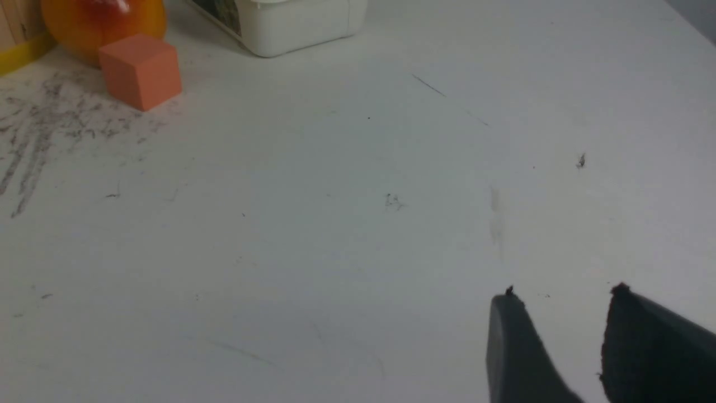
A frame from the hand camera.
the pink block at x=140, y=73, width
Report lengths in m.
My estimate is 0.050 meters.

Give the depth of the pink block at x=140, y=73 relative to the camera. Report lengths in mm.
The pink block at x=140, y=73 sits about 323 millimeters away.

